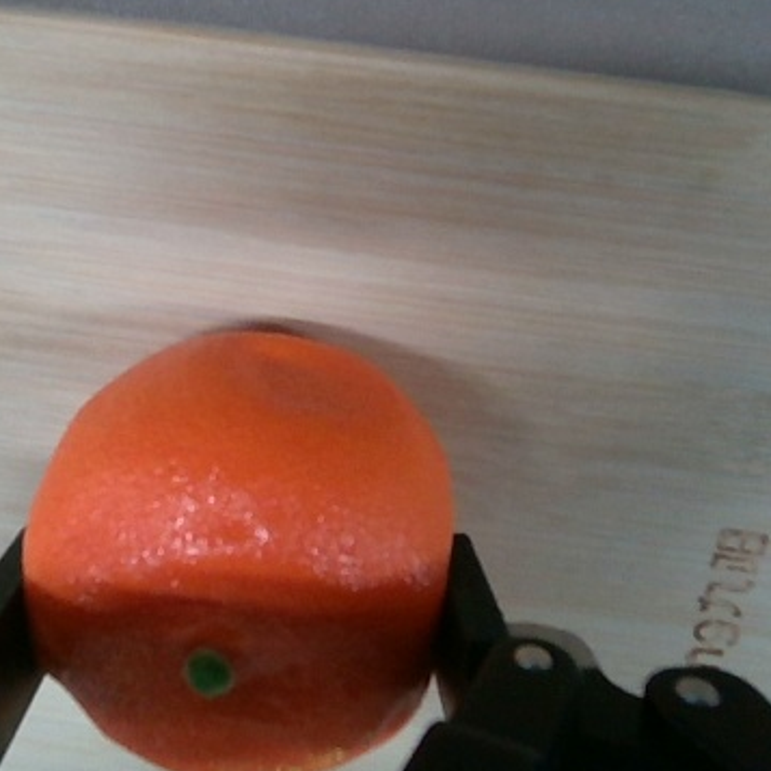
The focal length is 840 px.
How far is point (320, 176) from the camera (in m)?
0.156
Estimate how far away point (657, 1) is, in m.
0.154
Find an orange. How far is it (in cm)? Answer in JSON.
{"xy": [240, 523], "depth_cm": 12.0}
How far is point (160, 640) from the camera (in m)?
0.121
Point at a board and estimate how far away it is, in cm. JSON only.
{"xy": [668, 312], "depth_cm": 15.8}
